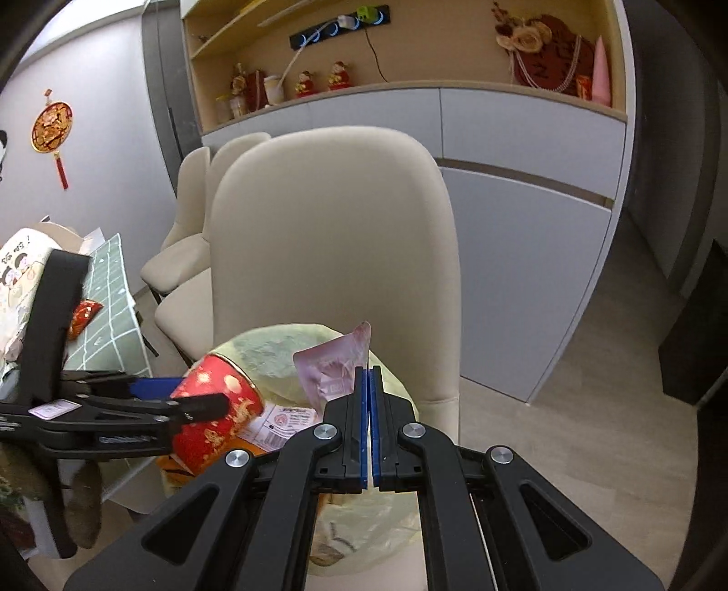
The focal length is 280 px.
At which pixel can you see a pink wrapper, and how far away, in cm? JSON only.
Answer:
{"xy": [330, 368], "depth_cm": 15.8}

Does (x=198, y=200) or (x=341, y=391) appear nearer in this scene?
(x=341, y=391)

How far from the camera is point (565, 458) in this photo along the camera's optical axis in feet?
2.285

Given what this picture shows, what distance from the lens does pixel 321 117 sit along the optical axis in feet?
2.269

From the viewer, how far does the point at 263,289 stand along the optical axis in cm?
43.2

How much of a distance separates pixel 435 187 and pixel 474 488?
32.1 centimetres

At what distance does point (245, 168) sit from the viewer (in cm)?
37.3

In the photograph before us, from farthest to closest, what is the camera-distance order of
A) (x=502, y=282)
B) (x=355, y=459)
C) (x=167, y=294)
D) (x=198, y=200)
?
1. (x=198, y=200)
2. (x=167, y=294)
3. (x=502, y=282)
4. (x=355, y=459)

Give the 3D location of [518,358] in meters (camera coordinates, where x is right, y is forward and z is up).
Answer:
(0.494, 0.794, -0.164)

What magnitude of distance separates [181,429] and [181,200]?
152.5cm

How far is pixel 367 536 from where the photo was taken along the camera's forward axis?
15.8cm

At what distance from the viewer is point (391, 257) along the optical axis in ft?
1.159

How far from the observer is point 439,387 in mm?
391

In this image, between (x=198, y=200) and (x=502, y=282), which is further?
(x=198, y=200)

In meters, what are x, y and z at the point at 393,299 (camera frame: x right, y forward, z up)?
(0.039, 0.372, 0.010)

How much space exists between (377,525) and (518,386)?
892 millimetres

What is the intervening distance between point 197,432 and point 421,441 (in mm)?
159

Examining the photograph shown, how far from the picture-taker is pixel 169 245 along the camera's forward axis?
1.285 metres
